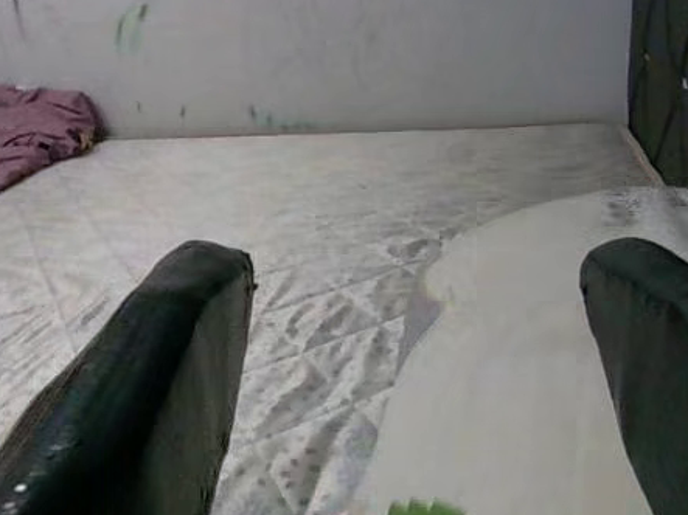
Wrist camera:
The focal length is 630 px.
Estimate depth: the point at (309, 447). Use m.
0.517
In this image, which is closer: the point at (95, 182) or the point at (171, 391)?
point at (171, 391)
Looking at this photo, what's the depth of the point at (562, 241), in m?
0.422
